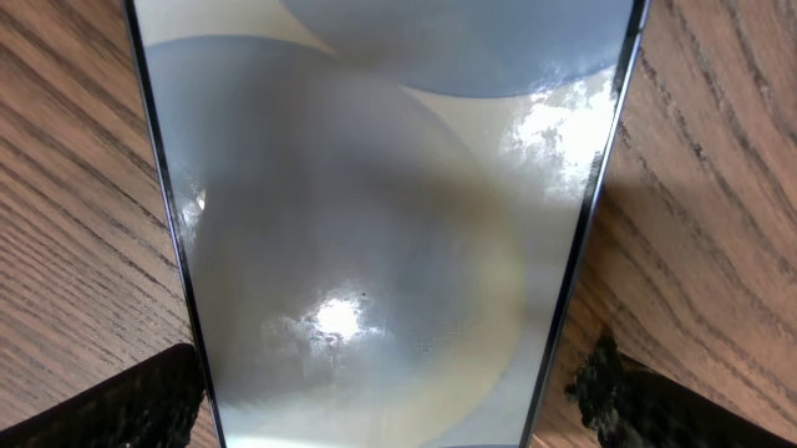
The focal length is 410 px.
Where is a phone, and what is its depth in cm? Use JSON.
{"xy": [382, 130], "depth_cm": 6.4}
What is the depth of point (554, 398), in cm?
10.0
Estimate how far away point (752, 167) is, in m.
0.073
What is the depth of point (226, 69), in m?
0.062
